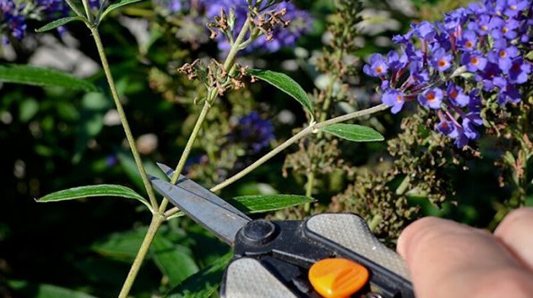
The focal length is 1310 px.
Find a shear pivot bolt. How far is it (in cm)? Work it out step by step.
Location: (259, 231)
Opposite edges: (243, 233), (275, 229)
Span in the image = √((275 - 243)² + (233 - 229)²) = 32 px
Physical span ≈ 1.5 cm
Distance from the camera = focal length · physical span / span in the image = 1310 · 1.5 / 32 = 61.4 cm
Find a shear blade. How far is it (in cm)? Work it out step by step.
Location: (203, 207)
Opposite edges: (151, 177), (238, 230)
Span in the image = √((238 - 151)² + (230 - 177)²) = 102 px
Physical span ≈ 4.9 cm
Distance from the camera = focal length · physical span / span in the image = 1310 · 4.9 / 102 = 62.9 cm
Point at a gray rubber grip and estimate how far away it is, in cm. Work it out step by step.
Location: (357, 240)
Opposite edges: (313, 216), (408, 272)
Span in the image = √((408 - 313)² + (272 - 216)²) = 110 px
Physical span ≈ 5.0 cm
Distance from the camera = focal length · physical span / span in the image = 1310 · 5.0 / 110 = 59.5 cm
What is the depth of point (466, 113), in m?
0.643
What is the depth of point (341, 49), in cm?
76.9
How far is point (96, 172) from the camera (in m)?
0.936
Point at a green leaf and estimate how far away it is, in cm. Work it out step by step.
Location: (93, 193)
Opposite edges: (36, 200), (140, 195)
Span in the image = √((140 - 36)² + (200 - 195)²) = 104 px
Physical span ≈ 5.2 cm
Distance from the camera = focal length · physical span / span in the image = 1310 · 5.2 / 104 = 65.5 cm
